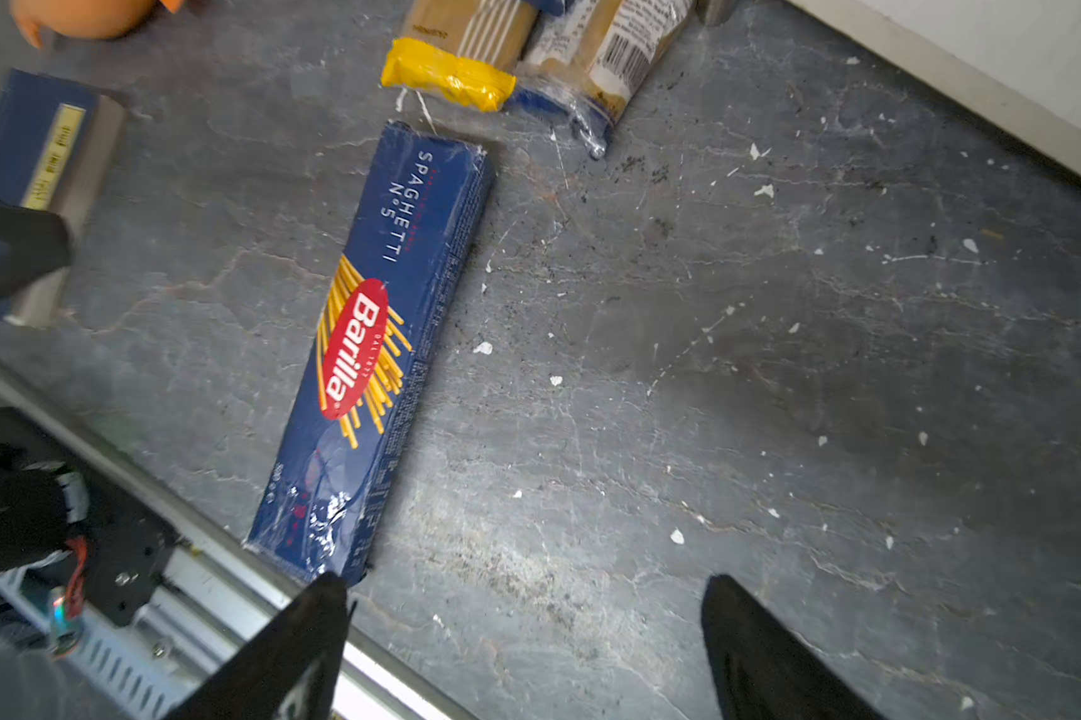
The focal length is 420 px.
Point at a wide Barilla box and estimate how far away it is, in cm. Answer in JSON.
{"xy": [429, 176], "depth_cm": 26.0}
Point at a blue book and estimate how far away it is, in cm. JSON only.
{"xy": [57, 124], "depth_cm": 34.4}
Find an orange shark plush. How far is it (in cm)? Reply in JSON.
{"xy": [90, 7], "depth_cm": 32.4}
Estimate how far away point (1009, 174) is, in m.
0.24
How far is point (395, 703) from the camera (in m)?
0.27
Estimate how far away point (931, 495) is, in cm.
22.9
